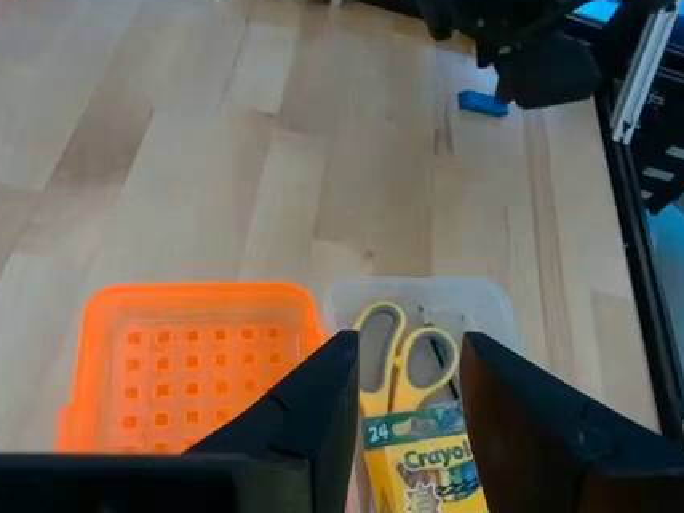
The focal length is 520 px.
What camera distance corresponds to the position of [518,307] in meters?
0.401

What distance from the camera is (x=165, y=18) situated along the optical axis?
47.2 cm

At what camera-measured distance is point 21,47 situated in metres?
0.419

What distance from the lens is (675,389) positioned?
388mm

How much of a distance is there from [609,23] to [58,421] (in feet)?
2.049

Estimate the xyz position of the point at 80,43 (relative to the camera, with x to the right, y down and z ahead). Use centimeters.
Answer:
(-21.3, -17.4, 43.4)

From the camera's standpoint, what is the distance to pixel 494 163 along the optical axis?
1.558 feet

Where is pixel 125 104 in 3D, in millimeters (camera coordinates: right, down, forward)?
(-169, -119, 414)

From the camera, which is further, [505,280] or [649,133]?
[649,133]

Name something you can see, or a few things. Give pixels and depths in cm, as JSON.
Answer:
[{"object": "crayon box", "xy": [432, 488], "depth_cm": 27.5}]

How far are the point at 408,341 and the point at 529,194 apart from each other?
20.6cm

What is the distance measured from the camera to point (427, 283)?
1.284 ft

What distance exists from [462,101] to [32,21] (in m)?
0.378

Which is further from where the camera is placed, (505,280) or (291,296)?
(505,280)

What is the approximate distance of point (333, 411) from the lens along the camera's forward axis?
2.81 inches

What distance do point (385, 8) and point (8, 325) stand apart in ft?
1.508

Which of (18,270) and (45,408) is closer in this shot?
(45,408)

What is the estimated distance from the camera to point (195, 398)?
0.311 meters
